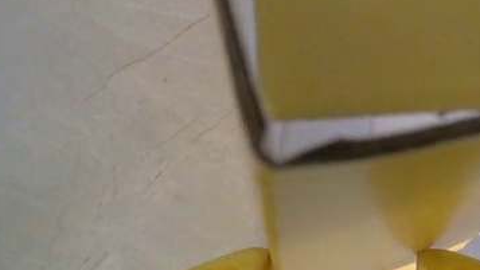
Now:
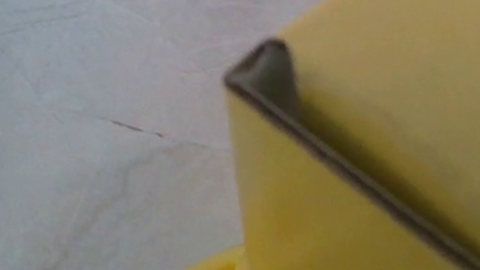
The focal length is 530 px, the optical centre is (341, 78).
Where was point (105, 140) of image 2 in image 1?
out of view
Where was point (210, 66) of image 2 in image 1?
out of view
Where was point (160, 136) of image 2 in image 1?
out of view
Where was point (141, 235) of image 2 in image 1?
out of view
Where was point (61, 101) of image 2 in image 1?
out of view
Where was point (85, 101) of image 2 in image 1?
out of view
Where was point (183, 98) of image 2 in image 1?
out of view
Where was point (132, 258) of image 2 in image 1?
out of view
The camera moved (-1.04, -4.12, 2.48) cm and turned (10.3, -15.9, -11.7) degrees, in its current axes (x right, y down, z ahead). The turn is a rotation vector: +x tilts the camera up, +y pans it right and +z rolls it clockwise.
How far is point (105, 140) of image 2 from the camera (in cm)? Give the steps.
Same point in image 1: out of view, so can't triangulate
Estimated depth ~ 16.7 cm
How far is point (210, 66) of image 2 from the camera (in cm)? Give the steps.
Same point in image 1: out of view, so can't triangulate
Estimated depth ~ 18.7 cm
